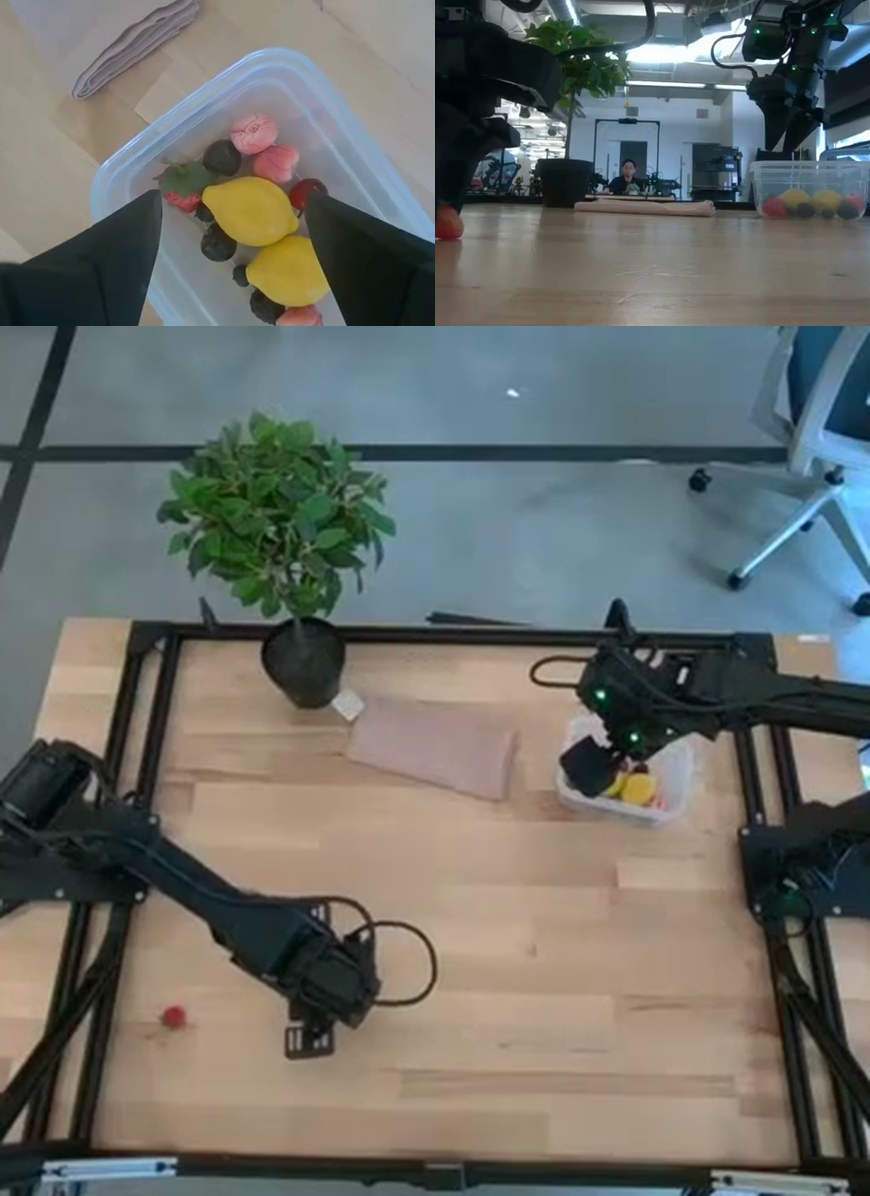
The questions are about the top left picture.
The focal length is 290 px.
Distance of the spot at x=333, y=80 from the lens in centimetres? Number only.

19.7

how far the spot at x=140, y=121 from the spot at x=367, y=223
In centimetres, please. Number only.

16.4

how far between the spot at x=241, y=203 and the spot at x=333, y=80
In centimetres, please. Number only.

10.4

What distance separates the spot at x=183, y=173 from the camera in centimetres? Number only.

19.2

